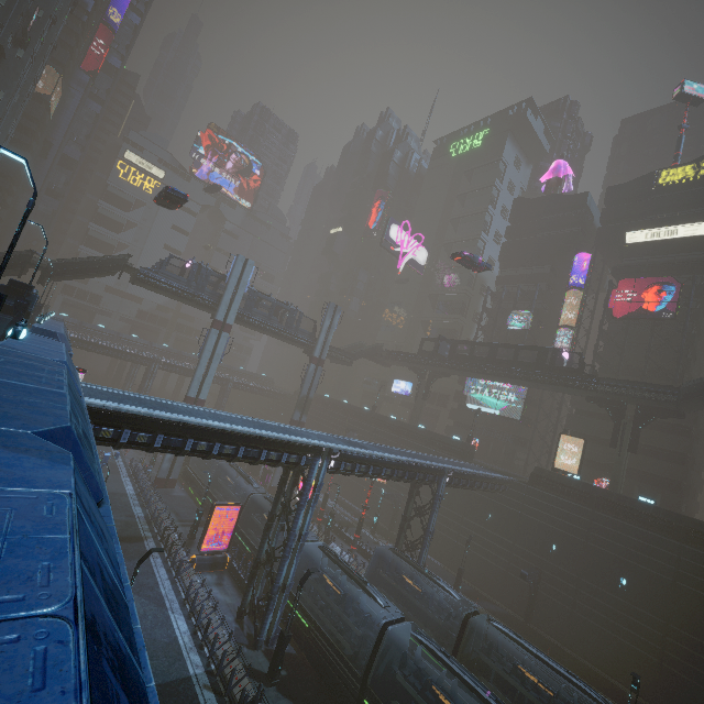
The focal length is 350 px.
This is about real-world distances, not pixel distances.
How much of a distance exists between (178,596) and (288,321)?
3140cm

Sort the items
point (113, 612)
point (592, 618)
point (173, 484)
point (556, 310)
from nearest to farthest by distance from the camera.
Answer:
point (113, 612) < point (592, 618) < point (173, 484) < point (556, 310)

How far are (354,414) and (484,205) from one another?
5103 centimetres

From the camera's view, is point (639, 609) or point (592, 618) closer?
point (639, 609)

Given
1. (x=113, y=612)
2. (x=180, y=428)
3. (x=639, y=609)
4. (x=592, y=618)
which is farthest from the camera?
(x=592, y=618)

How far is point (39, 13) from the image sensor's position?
146 ft

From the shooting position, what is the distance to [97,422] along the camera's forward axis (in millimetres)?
14828

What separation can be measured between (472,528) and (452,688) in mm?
25687

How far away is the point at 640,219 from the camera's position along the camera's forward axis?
157 ft

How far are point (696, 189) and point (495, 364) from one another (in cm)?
3347

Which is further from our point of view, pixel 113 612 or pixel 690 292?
pixel 690 292

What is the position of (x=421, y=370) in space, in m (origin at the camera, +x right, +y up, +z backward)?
(11.22, -2.91, -56.53)

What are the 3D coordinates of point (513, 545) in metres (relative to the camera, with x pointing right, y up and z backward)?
(16.67, -19.97, -36.41)

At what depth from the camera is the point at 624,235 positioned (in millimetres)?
47500

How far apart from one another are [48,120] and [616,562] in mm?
114973

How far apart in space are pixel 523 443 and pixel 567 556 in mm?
19591

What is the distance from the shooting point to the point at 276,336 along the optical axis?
47.3 metres

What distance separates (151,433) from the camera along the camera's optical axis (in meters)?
15.7

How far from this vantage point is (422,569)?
25156 mm

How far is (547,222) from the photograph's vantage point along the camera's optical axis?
56250mm

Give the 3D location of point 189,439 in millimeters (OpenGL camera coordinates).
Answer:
(-7620, -4107, -16531)

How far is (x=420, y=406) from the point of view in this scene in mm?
55219

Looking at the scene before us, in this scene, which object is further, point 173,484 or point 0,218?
point 0,218
